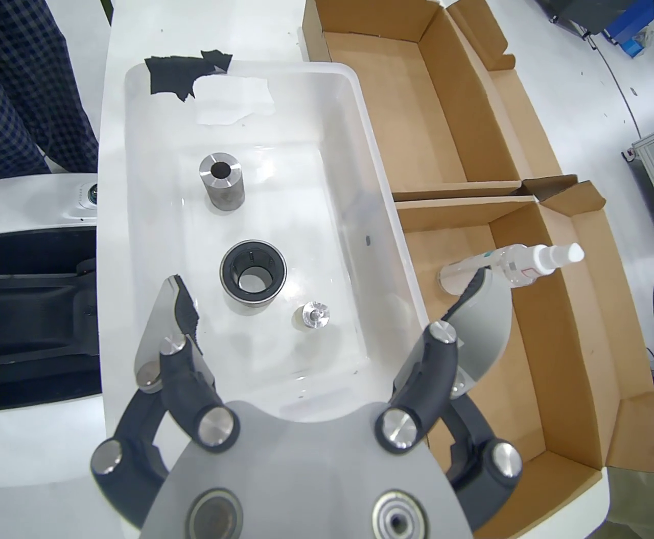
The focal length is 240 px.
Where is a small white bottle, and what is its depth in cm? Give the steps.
Pixel: (521, 263)
Edge pixels: (506, 246), (516, 287)
Apparent size = sqrt((516 - 506)^2 + (287 - 246)^2) = 42 px
True size ≈ 3.8 cm
Depth = focal length * true size / apparent size = 240 * 3.8 / 42 = 21.7 cm
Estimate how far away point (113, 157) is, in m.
0.253
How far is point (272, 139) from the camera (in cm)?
28.9
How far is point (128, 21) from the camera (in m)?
0.296
